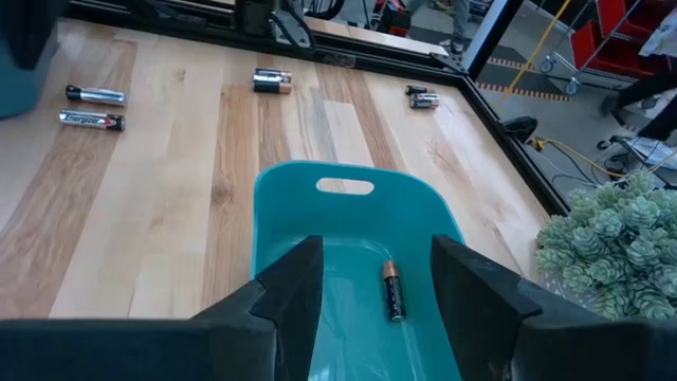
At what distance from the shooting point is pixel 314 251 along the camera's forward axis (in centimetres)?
9.2

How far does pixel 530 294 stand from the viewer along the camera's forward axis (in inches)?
2.60

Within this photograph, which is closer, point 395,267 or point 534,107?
point 395,267

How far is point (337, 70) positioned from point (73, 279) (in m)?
0.44

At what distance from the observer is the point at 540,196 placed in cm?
45.1

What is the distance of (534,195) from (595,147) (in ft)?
9.31

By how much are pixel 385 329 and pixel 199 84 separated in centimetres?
35.1

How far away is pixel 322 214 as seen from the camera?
0.29m

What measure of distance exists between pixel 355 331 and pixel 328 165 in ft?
0.41

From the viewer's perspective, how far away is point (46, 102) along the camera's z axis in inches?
12.90

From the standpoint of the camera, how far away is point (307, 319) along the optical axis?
0.08 metres

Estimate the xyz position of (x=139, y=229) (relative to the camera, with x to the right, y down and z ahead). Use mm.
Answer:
(-159, 29, 266)

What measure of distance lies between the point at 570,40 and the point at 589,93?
1.923 feet

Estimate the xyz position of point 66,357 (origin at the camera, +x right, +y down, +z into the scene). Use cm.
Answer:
(-2.9, 1.7, 3.6)

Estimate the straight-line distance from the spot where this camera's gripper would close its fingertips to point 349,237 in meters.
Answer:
0.20

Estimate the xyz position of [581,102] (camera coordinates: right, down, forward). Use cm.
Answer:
(231.9, -87.7, 330.6)

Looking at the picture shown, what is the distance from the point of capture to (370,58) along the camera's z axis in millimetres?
560

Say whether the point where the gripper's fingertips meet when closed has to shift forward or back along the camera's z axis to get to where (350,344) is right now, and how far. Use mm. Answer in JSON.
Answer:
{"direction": "forward", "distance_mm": 141}

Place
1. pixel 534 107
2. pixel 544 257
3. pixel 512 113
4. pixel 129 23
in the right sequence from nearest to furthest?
pixel 544 257
pixel 129 23
pixel 512 113
pixel 534 107

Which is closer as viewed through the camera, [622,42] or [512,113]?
[512,113]

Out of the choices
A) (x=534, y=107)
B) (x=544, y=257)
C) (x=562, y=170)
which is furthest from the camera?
(x=534, y=107)

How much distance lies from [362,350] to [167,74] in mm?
380

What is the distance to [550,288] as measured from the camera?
29.8cm

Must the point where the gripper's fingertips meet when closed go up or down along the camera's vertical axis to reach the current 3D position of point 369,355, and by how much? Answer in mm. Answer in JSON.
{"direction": "down", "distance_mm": 99}

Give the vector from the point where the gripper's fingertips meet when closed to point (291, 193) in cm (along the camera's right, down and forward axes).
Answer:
(-5.0, -1.8, 15.2)

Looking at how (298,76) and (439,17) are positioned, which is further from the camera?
(439,17)

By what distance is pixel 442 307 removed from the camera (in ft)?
0.31
